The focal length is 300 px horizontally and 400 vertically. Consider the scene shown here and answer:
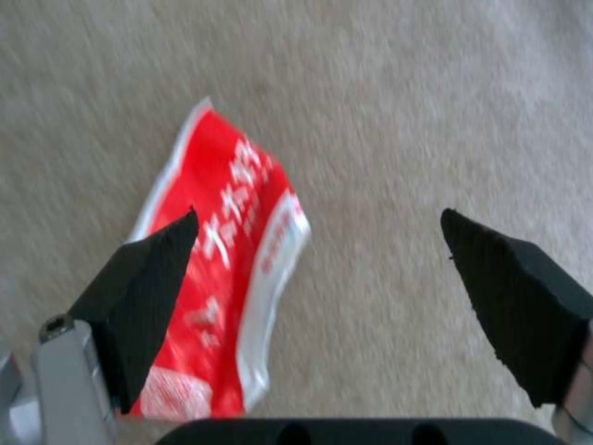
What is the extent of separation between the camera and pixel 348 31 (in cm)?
33.2

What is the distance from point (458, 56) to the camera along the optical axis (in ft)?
1.36

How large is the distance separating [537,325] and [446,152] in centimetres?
30.8

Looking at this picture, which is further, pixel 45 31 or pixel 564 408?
pixel 45 31

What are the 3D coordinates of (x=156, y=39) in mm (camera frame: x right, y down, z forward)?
(-111, -110, 236)

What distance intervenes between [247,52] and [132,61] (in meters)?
0.10

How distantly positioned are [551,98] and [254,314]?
0.60m

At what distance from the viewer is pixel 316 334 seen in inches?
9.39

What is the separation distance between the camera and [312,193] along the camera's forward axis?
26.5cm

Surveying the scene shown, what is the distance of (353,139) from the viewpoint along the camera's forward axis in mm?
300

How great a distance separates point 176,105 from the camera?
0.759ft

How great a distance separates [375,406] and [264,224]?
0.15 m

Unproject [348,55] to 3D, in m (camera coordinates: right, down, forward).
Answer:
(0.057, -0.137, 0.323)

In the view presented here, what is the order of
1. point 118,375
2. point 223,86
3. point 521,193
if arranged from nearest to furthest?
point 118,375 < point 223,86 < point 521,193

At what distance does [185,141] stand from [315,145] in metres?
0.12

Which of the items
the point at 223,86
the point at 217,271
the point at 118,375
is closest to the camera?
the point at 118,375

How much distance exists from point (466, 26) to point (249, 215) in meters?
0.43

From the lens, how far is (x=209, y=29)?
25.8 centimetres

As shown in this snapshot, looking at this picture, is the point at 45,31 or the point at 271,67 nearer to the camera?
the point at 45,31

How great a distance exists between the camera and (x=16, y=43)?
0.20m

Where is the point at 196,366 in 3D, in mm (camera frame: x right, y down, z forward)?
(-57, 61, 170)

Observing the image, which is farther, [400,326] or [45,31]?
[400,326]

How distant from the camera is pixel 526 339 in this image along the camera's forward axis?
8.6 centimetres
